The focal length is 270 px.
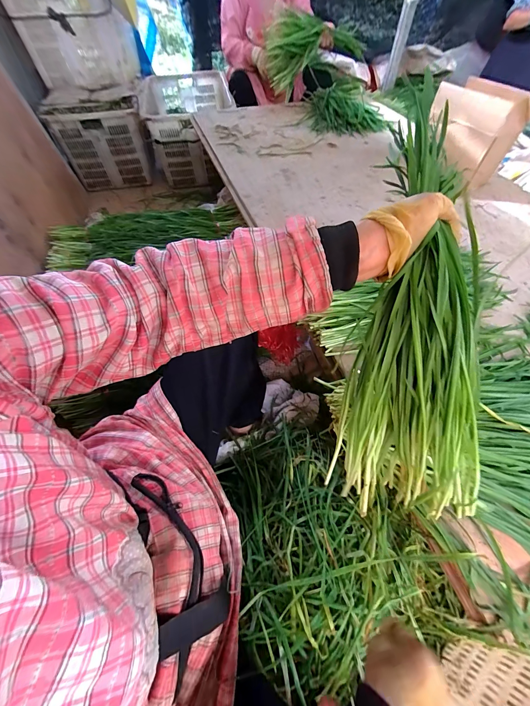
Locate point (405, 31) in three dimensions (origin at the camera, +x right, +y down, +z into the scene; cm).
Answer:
(93.9, -214.9, 183.0)

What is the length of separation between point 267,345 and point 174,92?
1.943 m

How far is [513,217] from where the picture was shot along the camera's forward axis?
786mm

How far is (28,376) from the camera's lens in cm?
20.2

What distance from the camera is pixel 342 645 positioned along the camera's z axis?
1.232 feet

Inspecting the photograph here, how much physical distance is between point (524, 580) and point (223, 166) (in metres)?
1.242

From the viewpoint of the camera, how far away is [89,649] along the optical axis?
15.4cm

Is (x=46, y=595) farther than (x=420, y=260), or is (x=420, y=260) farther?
(x=420, y=260)

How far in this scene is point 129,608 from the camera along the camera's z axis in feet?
0.650

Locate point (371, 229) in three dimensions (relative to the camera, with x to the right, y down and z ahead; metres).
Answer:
(0.100, -0.117, 0.258)

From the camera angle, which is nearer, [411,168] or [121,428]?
[411,168]

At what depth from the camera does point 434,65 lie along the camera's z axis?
188.6 cm

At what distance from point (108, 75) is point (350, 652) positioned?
211.8cm

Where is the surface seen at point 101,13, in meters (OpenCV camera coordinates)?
(-0.734, -1.523, 1.228)

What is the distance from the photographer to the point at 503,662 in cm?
44.7

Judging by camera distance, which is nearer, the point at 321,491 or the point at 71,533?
the point at 71,533

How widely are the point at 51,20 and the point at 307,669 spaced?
222.3cm

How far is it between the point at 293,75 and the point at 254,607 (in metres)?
1.829

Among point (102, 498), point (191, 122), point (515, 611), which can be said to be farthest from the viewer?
point (191, 122)

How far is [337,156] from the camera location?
0.979 meters

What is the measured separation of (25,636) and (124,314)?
7.85 inches

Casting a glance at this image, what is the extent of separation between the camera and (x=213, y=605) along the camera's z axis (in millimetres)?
300

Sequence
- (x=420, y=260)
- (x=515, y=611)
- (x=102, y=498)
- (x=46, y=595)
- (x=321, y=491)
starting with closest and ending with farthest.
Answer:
(x=46, y=595) → (x=102, y=498) → (x=420, y=260) → (x=515, y=611) → (x=321, y=491)
